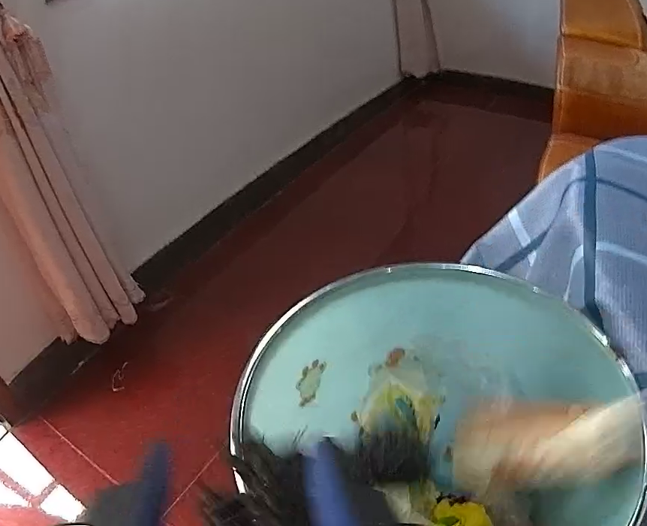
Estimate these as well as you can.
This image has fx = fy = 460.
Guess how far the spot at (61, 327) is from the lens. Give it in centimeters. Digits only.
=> 95.9
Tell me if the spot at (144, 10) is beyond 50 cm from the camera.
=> Yep
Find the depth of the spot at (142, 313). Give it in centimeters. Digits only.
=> 123.3
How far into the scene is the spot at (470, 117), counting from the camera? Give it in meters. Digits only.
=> 2.253
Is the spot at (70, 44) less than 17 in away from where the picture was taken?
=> Nope
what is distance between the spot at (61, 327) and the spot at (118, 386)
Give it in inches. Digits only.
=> 8.1
